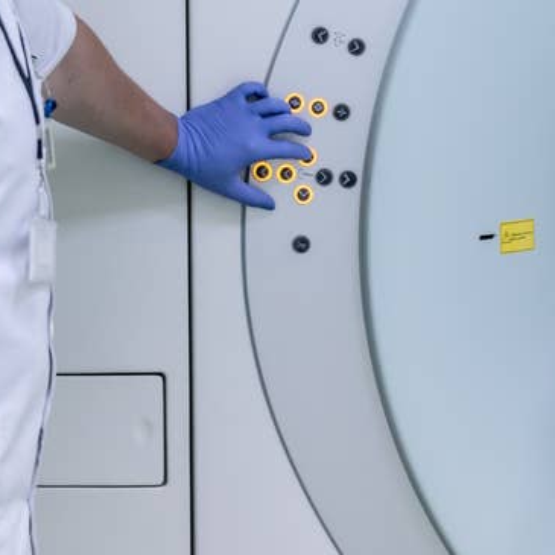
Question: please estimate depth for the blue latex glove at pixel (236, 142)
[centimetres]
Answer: Seen from the camera, the blue latex glove at pixel (236, 142) lies at a depth of 222.4 centimetres.

